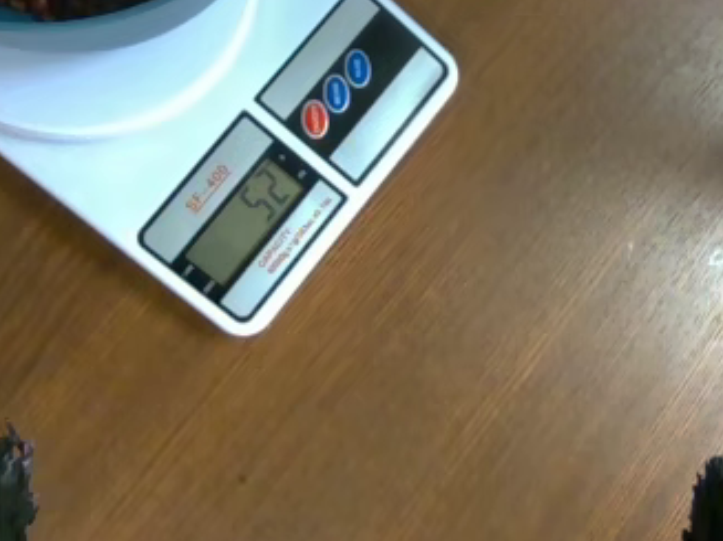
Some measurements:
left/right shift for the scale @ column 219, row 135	left: 0.062 meters
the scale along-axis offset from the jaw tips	0.207 meters
